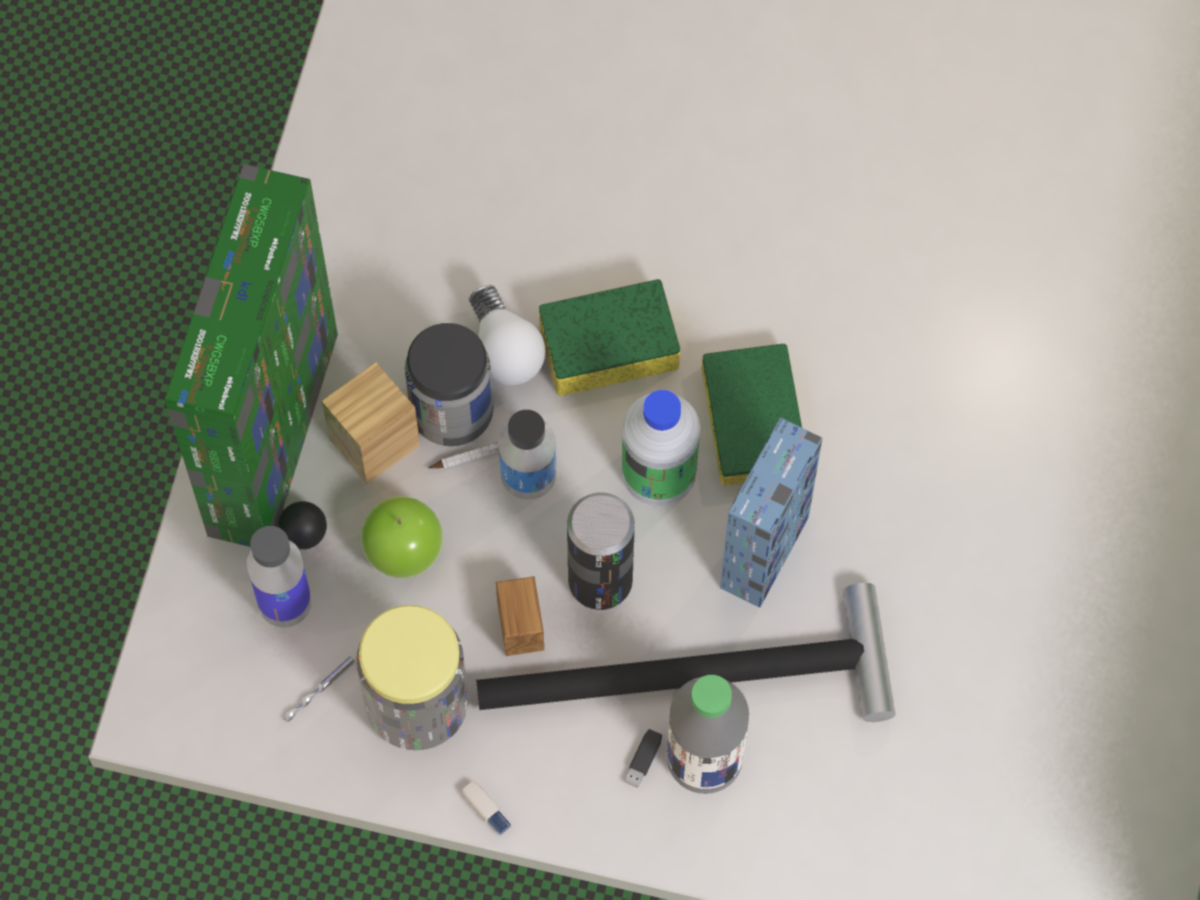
What's the depth to the bottle at (660, 448)? Use m. Format: JSON
Answer: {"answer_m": 2.53}
Could you check if the box at (254, 356) is closer to the camera than 0.98m? Format: JSON
Answer: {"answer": false}
What distance is there between the bottle at (660, 448) and the sponge at (747, 404)? Use m. Format: JSON
Answer: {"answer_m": 0.13}
Less than 1m between the lens and the block at (371, 422)? Format: JSON
Answer: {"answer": false}
